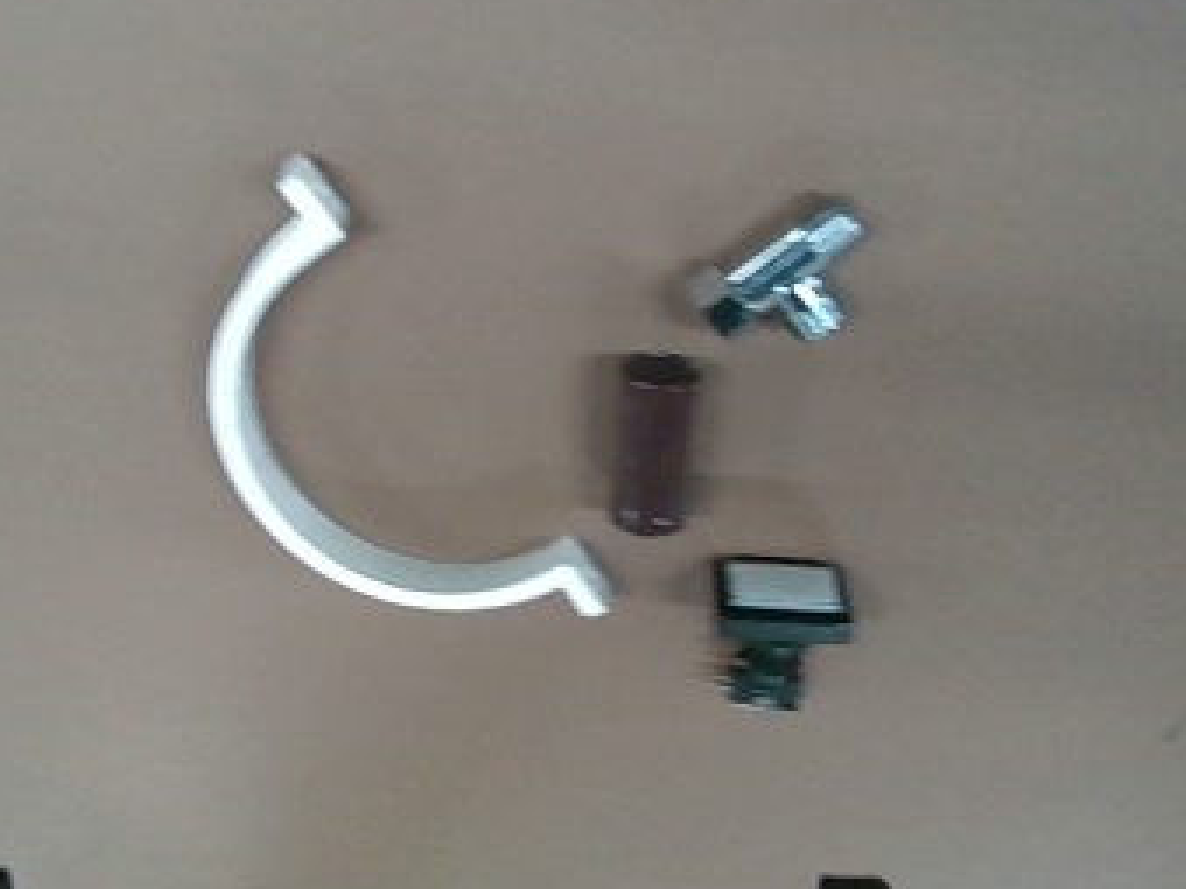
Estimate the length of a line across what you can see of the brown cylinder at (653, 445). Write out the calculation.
True size ≈ 6.6 cm
Edge pixels: (646, 534), (662, 353)
Size in pixels = √((662 − 646)² + (534 − 353)²) = 182 px
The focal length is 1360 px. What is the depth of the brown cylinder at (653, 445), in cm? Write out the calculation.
Distance from the camera = focal length × true size / size in pixels = 1360 × 6.6 / 182 = 49.3 cm
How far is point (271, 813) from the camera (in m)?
0.597
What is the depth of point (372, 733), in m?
0.574
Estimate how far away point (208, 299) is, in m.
0.493
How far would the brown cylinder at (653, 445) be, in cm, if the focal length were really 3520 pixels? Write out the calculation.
Distance from the camera = focal length × true size / size in pixels = 3520 × 6.6 / 182 = 127.6 cm
